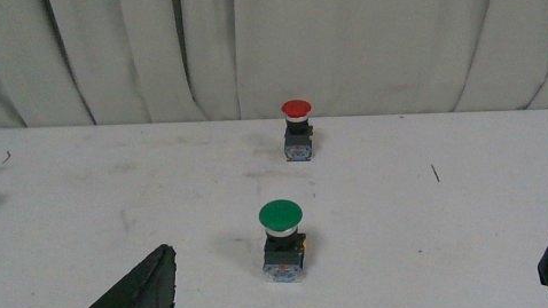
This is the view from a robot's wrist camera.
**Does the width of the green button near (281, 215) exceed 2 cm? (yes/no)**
Yes.

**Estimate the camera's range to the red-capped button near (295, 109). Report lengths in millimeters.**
Approximately 579 mm.

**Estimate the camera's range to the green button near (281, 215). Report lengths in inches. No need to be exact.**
Roughly 16 in.

